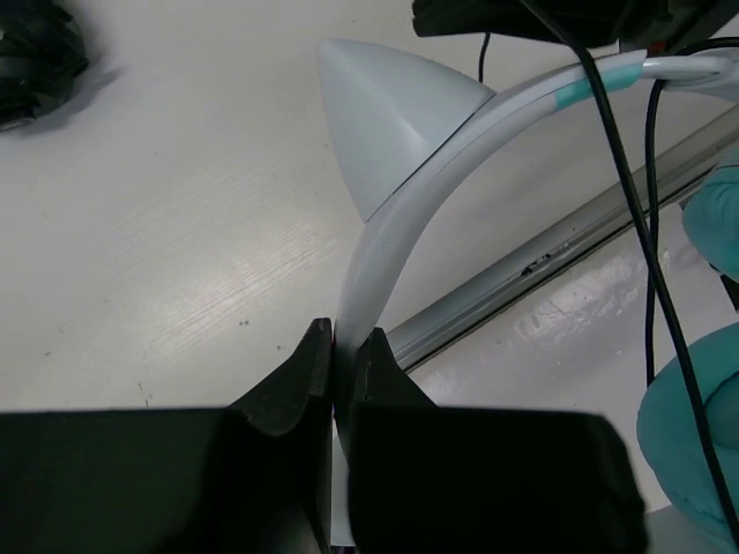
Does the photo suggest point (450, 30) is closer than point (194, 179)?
Yes

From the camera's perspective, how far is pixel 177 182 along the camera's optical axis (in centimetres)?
42.3

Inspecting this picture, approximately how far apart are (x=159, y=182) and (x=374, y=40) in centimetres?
24.1

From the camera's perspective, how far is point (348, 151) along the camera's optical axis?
126 mm

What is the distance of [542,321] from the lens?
1.432ft

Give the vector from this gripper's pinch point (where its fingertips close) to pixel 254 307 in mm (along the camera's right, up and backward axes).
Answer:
(-103, -9, -283)

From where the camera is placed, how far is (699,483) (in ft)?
0.458

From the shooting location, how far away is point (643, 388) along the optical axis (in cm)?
44.3

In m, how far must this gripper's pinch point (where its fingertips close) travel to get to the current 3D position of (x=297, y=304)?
0.291

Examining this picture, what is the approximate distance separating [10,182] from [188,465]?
1.674 ft

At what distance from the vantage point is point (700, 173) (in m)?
0.441

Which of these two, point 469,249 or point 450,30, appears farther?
point 469,249

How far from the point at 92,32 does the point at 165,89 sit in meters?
0.083

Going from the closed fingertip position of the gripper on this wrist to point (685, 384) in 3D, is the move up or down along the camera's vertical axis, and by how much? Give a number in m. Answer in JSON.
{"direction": "down", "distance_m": 0.018}

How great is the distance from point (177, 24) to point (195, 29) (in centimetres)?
1.7

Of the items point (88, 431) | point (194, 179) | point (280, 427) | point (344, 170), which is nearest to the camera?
point (88, 431)

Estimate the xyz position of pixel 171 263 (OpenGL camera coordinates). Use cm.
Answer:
(-18.7, 1.6, -42.7)

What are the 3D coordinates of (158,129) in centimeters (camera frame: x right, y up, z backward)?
(-19.7, 14.1, -42.0)

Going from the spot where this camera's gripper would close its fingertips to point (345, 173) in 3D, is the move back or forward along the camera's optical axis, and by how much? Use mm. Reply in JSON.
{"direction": "back", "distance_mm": 20}

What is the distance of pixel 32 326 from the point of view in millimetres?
424

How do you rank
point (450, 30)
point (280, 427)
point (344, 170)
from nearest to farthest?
point (280, 427)
point (344, 170)
point (450, 30)

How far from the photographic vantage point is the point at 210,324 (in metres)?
0.431

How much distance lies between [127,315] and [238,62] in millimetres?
260

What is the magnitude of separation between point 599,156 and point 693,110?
0.103m

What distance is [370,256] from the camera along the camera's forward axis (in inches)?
4.54

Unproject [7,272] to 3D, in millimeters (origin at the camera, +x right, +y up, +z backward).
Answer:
(-340, 8, -421)
